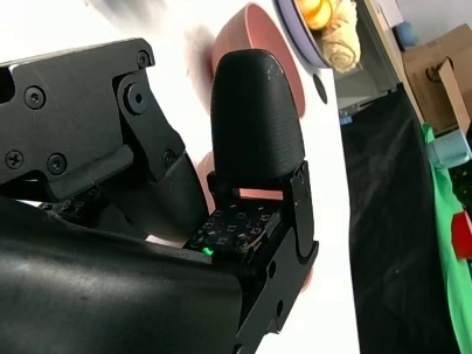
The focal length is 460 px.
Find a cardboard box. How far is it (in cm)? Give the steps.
Position in the image: (449, 85)
Opposite edges: (434, 39), (468, 127)
Size in the image = sqrt((468 - 434)^2 + (127 - 39)^2) = 94 px
Actual size ≈ 37.3 cm
Distance from the camera = focal length * actual size / size in the image = 460 * 37.3 / 94 = 182.5 cm
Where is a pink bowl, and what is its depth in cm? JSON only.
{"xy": [243, 36], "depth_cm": 38.2}
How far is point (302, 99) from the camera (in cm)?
47.0
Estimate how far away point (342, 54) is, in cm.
71.0
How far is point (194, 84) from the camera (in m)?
0.392
